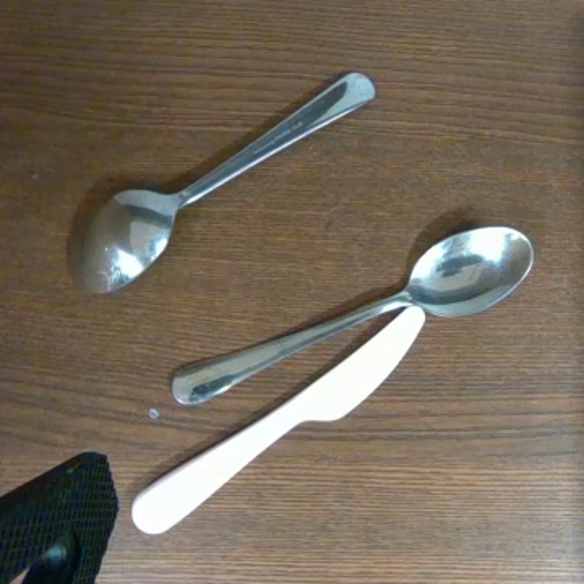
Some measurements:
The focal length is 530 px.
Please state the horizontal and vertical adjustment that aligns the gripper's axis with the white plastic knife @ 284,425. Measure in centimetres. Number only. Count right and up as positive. [-4.1, -10.6]
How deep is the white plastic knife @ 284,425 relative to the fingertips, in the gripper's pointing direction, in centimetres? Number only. 14.0
